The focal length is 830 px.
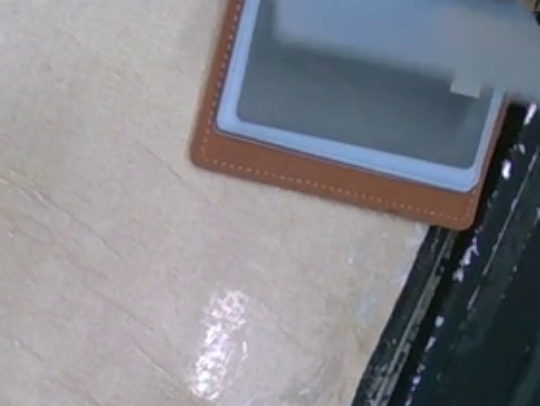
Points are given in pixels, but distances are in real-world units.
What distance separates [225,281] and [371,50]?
88 mm

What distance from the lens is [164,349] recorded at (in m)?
0.280

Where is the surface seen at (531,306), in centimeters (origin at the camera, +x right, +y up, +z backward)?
(9.6, -3.9, -31.5)

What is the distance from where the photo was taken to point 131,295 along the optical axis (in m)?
0.275

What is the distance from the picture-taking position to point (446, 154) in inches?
11.39

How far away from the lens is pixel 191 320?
0.282 m

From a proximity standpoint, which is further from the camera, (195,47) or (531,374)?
(531,374)

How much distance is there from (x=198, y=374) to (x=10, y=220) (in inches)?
3.30

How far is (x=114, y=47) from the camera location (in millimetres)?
265

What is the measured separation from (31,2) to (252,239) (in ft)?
0.340

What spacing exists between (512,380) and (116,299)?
0.502 ft

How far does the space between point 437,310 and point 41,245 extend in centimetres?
14.4

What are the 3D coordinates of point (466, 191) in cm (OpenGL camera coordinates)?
(6.6, 0.3, -29.4)

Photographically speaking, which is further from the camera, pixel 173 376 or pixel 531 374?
pixel 531 374

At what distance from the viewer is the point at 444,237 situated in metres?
0.306

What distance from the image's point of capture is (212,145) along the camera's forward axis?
27.2 cm

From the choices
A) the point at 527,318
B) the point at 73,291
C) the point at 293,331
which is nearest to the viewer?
the point at 73,291

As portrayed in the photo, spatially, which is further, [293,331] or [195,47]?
[293,331]

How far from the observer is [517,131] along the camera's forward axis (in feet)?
1.003

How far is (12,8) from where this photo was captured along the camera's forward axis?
0.254m

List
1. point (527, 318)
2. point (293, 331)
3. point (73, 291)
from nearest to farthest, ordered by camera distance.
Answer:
point (73, 291), point (293, 331), point (527, 318)

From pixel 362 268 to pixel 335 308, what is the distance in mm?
17

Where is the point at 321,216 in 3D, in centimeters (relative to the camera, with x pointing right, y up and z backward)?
(1.7, -0.5, -29.1)
